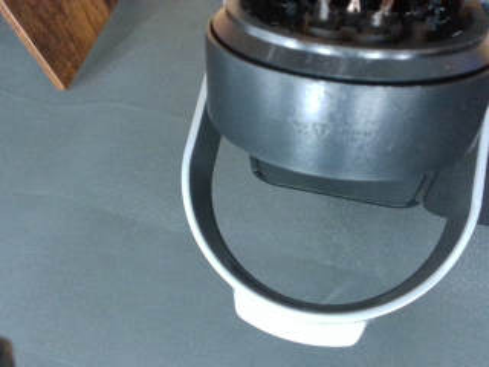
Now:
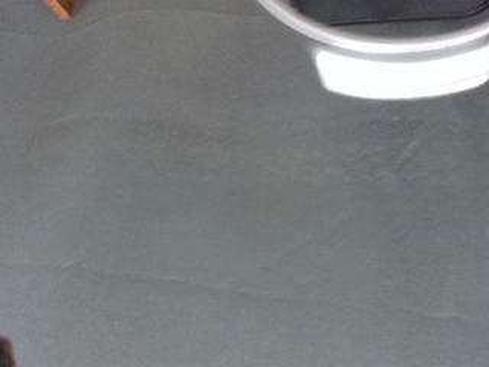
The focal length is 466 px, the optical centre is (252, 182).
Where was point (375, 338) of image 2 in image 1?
out of view
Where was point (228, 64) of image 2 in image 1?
hidden
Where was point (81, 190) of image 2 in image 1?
[35, 268]
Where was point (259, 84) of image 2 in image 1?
[220, 200]
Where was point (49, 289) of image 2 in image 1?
out of view
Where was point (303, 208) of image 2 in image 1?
[232, 331]
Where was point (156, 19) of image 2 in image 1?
[143, 116]
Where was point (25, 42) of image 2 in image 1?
[18, 104]
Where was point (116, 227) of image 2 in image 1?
[59, 312]
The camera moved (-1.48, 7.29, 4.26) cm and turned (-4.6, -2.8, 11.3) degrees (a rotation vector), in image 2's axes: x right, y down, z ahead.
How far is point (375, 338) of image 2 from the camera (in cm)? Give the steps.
In image 1: out of view, so can't triangulate
Depth ≈ 31.3 cm
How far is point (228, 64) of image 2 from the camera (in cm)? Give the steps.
In image 1: hidden, so can't triangulate
Depth ≈ 43.8 cm
